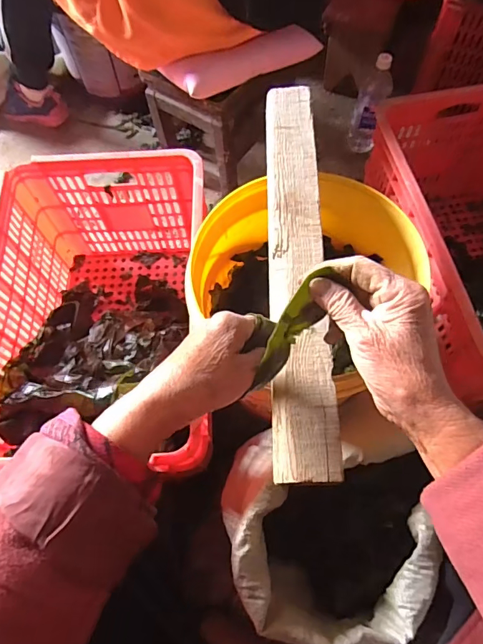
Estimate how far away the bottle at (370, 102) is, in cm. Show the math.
Edge pixels: (389, 53), (354, 153)
True span ≈ 25.5 cm
Span in the image = √((389 - 354)² + (153 - 53)²) = 106 px
Focal length ≈ 430 px
Distance = focal length · true span / span in the image = 430 · 25.5 / 106 = 103.4 cm
